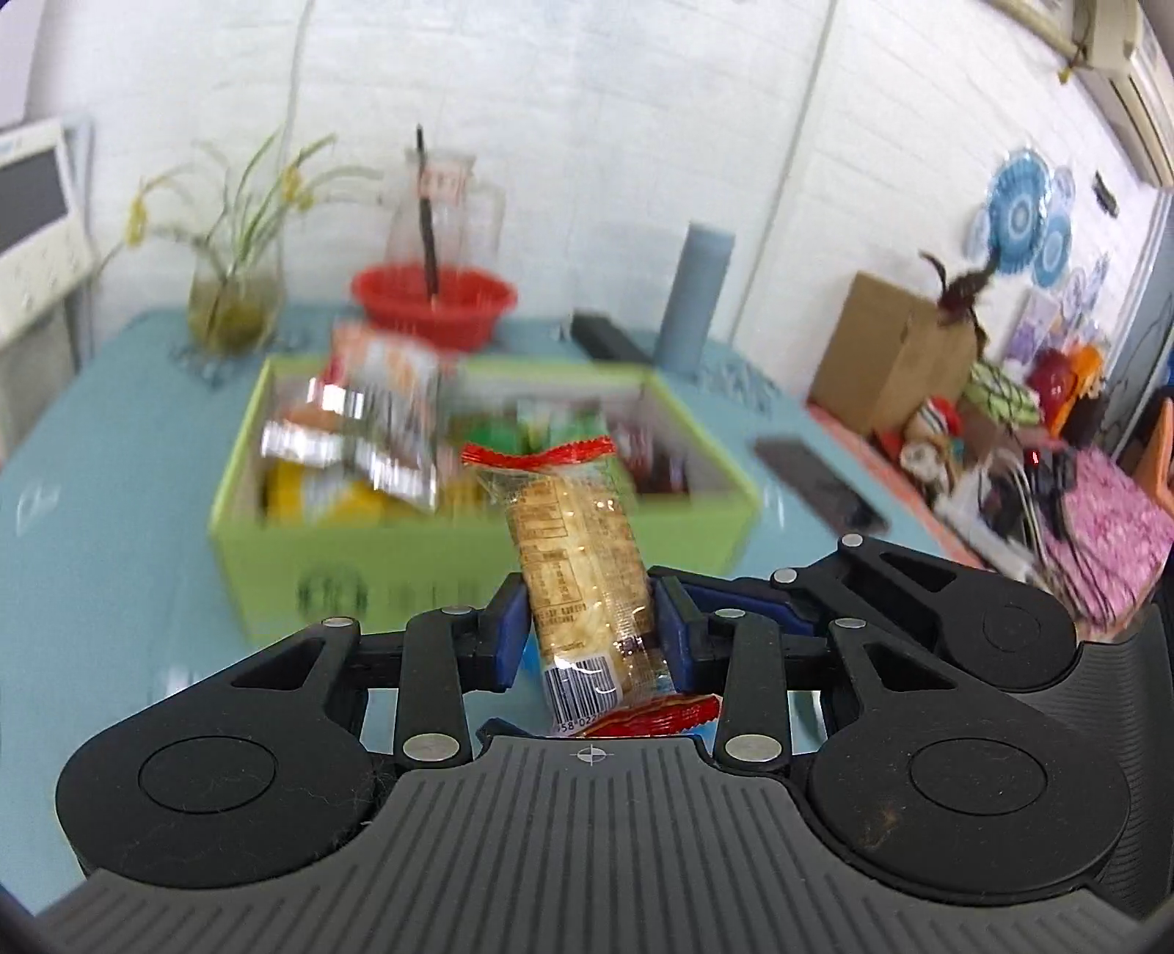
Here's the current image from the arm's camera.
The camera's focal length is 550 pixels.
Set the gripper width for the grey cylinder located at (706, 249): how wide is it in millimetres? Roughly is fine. ~57mm
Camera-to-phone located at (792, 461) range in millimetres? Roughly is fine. ~535mm
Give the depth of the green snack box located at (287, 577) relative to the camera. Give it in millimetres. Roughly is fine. ~215mm
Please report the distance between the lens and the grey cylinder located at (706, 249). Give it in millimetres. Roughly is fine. ~595mm
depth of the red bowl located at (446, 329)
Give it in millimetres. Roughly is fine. ~526mm
